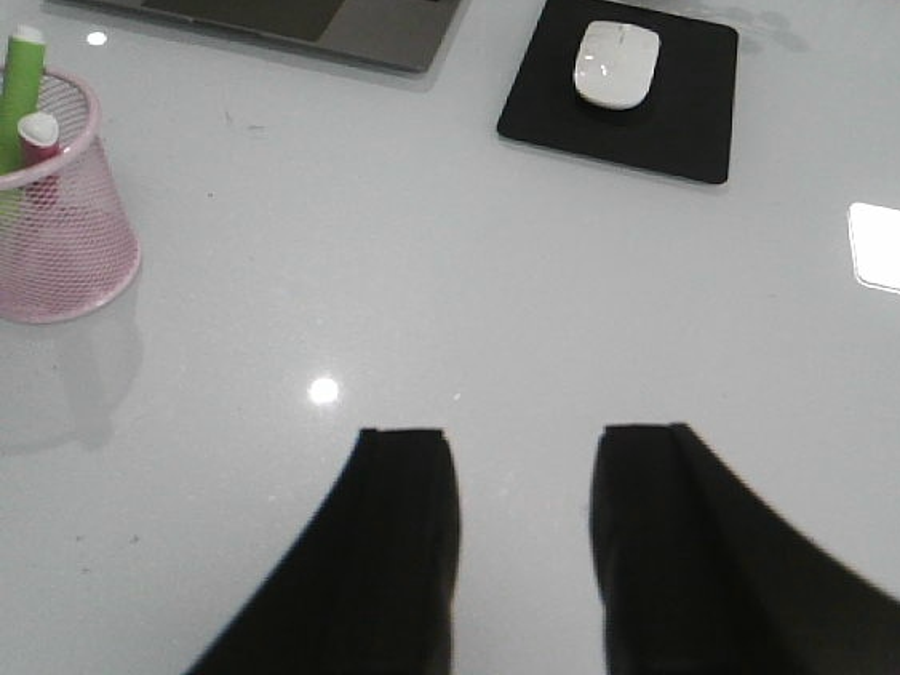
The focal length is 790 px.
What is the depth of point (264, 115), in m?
0.54
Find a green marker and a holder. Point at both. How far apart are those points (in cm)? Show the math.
Green marker: pixel (26, 47), depth ~ 37.5 cm
Holder: pixel (69, 247), depth ~ 39.1 cm
Difference in the image plane ~ 9.5 cm
Depth difference = 39.1 - 37.5 = 1.6 cm
Distance = sqrt(difference in the image plane**2 + depth difference**2) = sqrt(9.5**2 + 1.6**2) = 9.6 cm
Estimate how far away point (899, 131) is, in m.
0.60
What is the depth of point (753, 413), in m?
0.42
